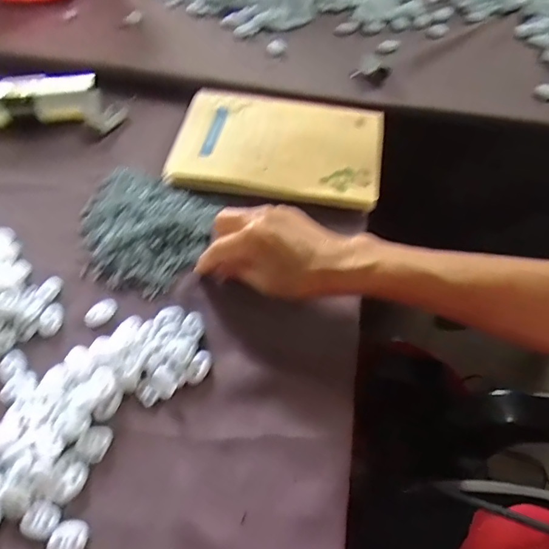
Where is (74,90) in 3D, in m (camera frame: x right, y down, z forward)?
(-0.219, -0.202, 0.514)

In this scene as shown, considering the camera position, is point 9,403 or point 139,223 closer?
point 9,403

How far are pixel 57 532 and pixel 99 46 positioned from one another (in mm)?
558

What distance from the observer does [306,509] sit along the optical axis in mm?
313

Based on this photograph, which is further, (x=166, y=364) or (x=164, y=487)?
(x=166, y=364)

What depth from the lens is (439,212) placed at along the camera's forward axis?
28.61 inches

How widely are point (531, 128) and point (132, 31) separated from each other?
1.647 ft

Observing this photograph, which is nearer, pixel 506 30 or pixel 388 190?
pixel 506 30

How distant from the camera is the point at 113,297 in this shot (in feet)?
1.299

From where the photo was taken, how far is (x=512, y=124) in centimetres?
52.6

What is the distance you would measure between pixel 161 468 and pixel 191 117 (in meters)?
0.343

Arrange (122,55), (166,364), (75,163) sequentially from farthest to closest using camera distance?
(122,55), (75,163), (166,364)

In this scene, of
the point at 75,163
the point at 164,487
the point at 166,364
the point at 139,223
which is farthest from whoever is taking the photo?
the point at 75,163

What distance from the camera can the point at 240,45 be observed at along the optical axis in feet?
1.961

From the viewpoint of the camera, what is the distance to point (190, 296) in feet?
1.312

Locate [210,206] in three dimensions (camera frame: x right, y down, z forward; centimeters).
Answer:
(-6.1, -6.5, 44.3)

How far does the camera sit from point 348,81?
0.561 m

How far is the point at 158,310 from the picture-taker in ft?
1.278

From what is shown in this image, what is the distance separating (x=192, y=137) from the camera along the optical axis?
0.479 m

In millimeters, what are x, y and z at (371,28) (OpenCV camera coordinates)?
(126, -321, 612)

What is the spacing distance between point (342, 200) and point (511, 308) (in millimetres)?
182

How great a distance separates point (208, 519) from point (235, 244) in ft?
0.625

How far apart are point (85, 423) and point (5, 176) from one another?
29.4 cm
